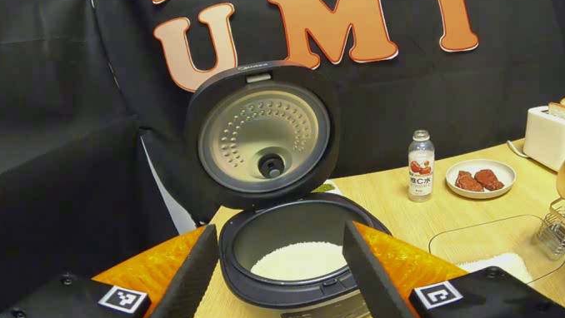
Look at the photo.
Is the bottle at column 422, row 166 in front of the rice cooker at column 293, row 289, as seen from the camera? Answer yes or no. no
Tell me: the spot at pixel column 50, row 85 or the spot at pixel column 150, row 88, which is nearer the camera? the spot at pixel column 50, row 85
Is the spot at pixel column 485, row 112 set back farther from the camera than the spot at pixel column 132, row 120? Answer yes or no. no
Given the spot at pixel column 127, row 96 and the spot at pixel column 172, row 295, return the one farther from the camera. the spot at pixel column 127, row 96
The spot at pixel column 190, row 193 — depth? 1.128 meters
